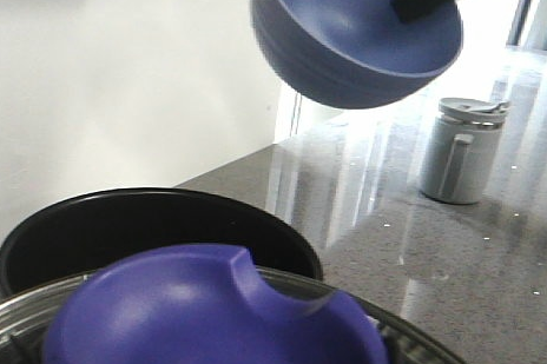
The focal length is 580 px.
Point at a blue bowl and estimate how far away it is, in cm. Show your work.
Location: (334, 21)
Edge pixels: (254, 27), (461, 27)
Size in the image = 461 - 254 = 207 px
True size ~ 14.1 cm
Distance from the camera = focal length * true size / size in the image = 580 * 14.1 / 207 = 39.5 cm
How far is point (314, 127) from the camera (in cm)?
102.5
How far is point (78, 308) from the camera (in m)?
0.114
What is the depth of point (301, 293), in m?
0.205
